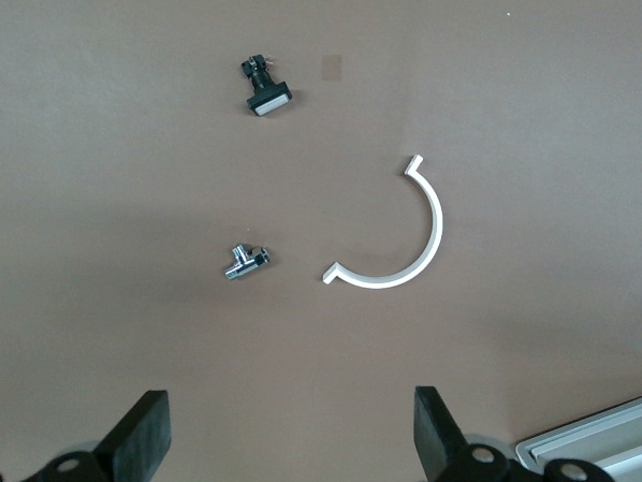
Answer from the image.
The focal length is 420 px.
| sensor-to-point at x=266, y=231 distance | 53.1cm. |
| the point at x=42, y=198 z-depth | 52.9cm. |
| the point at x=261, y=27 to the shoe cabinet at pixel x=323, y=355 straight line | Not in frame. |
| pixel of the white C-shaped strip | x=429, y=247 |
